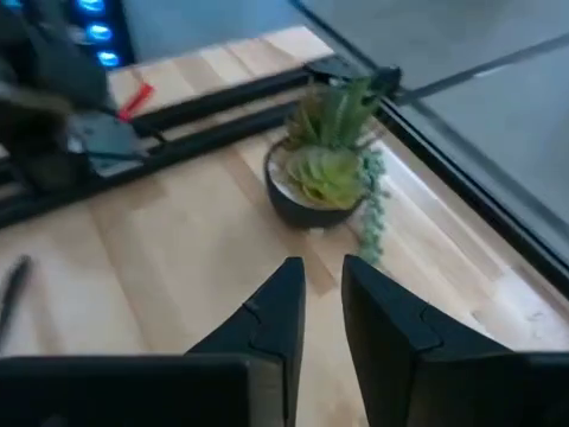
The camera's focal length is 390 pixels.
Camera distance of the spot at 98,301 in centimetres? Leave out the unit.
32.9

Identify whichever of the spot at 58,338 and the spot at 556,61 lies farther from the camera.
spot at 556,61

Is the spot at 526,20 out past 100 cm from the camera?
yes

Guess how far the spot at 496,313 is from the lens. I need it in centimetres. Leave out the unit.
35.1

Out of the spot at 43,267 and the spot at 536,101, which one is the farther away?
spot at 536,101

